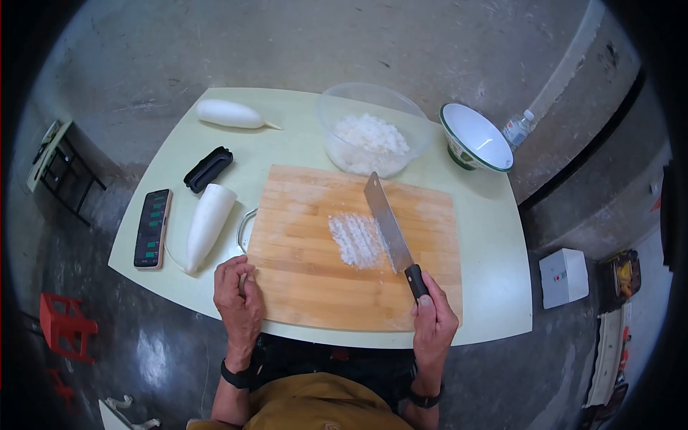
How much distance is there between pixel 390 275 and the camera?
33.8 cm

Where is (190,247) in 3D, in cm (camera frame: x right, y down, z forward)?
(-23.9, 5.0, 28.7)

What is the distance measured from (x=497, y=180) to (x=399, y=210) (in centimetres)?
37.3

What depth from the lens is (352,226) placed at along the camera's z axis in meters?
0.362

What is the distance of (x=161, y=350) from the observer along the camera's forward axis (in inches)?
26.89

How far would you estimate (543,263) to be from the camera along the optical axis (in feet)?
4.055

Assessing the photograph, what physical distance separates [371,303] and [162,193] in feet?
1.476

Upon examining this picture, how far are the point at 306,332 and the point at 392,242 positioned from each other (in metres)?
0.191

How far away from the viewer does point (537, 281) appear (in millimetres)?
1161

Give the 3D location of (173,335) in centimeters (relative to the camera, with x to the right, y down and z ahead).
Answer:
(-84.7, 60.3, 73.7)

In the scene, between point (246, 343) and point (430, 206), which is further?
point (430, 206)

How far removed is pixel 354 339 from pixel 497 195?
508mm

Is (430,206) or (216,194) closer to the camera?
(216,194)

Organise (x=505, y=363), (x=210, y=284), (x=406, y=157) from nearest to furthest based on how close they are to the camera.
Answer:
(x=210, y=284) < (x=406, y=157) < (x=505, y=363)

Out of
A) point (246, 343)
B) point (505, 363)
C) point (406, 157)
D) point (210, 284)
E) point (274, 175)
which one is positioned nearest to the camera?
point (246, 343)

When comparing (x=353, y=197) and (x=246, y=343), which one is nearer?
(x=246, y=343)

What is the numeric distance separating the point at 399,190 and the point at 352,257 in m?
0.168

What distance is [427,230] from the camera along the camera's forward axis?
1.270 ft

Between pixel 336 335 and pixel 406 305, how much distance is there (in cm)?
11.9

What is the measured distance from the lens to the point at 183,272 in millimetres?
298

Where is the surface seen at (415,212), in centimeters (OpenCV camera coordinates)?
(13.8, -0.6, 40.1)

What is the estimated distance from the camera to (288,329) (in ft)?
0.964

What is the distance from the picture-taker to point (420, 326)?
238mm
